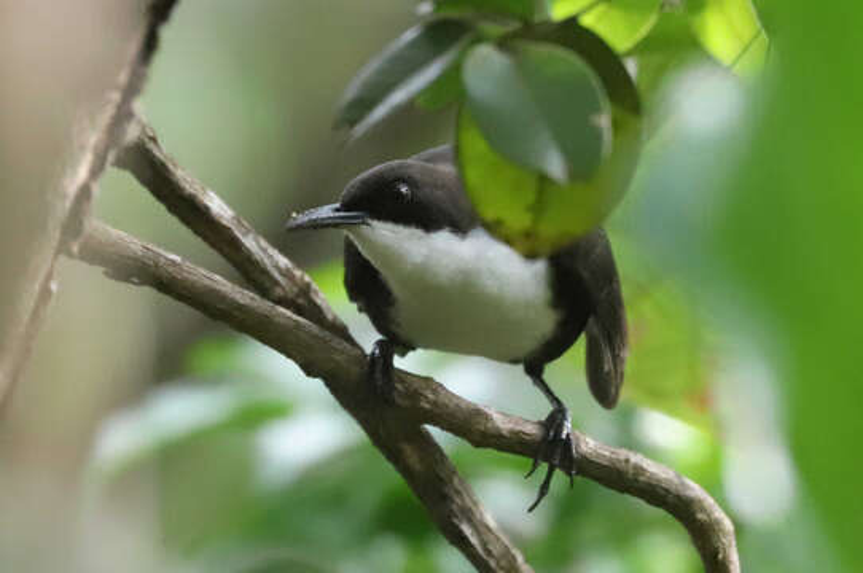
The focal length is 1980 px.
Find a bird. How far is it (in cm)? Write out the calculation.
Pixel: (473, 288)
Edge pixels: (339, 199), (620, 387)
Span in the image = sqrt((620 - 339)**2 + (387 - 199)**2) = 338 px
Real span ~ 11.3 cm
Distance = focal length * real span / span in the image = 1980 * 11.3 / 338 = 66.2 cm
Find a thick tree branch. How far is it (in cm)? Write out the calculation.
Pixel: (225, 229)
Edge pixels: (129, 144), (349, 339)
Span in the image = sqrt((349 - 129)**2 + (339 - 144)**2) = 294 px
Real span ~ 8.6 cm
Distance = focal length * real span / span in the image = 1980 * 8.6 / 294 = 57.9 cm
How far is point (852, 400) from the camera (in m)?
0.311
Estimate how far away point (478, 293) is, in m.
0.664
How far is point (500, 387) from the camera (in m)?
0.766
